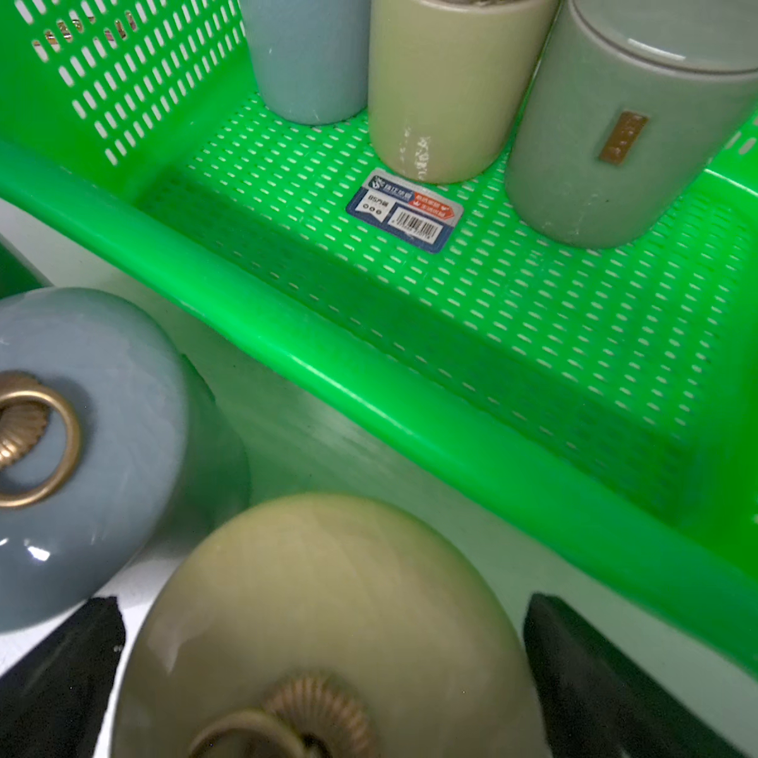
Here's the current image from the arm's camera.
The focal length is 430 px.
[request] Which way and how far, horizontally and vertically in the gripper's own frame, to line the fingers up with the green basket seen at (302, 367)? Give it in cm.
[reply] left 0.4 centimetres, up 4.8 centimetres
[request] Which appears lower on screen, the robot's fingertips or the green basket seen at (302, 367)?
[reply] the robot's fingertips
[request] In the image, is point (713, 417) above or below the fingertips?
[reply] above
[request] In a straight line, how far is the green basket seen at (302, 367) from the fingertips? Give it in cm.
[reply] 5.2 centimetres
